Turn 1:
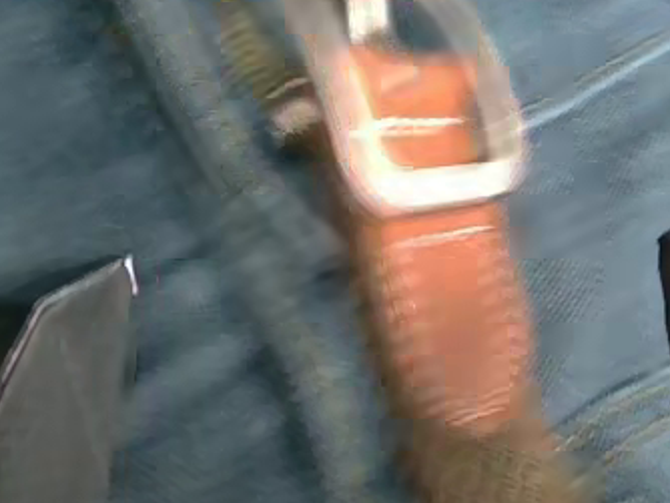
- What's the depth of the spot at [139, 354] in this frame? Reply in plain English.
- Roughly 4.3 inches from the viewpoint.
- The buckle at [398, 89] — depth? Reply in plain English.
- 5.0 inches or so.
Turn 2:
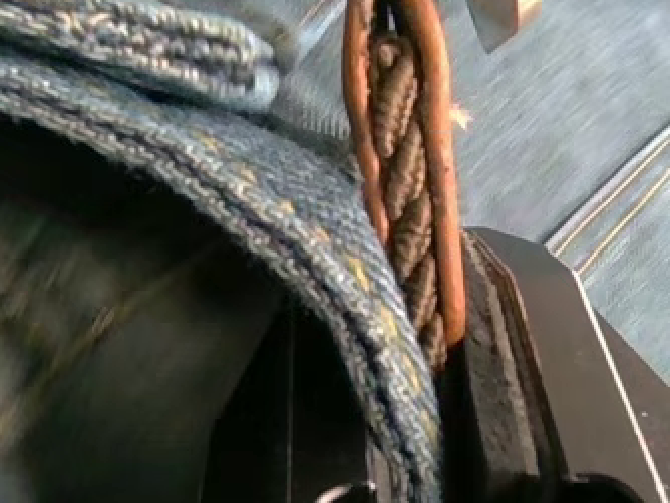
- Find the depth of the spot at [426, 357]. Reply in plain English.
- The depth is 2.6 inches.
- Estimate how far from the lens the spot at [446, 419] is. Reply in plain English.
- About 2.6 inches from the camera.
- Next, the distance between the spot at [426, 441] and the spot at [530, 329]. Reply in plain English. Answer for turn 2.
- They're about 0.5 inches apart.
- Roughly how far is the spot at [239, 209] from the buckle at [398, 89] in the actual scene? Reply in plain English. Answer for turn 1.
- Approximately 1.3 inches.
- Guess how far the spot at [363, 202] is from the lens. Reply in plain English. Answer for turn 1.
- Roughly 4.7 inches.
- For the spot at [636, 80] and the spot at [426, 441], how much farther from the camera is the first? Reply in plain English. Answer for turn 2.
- I'd say 3.3 inches.
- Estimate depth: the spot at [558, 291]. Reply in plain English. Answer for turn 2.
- Its depth is about 2.8 inches.
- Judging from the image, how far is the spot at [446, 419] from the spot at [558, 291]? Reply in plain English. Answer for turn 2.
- It comes to 0.7 inches.
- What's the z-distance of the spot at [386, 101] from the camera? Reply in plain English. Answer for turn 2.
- The camera is 2.6 inches from the spot at [386, 101].
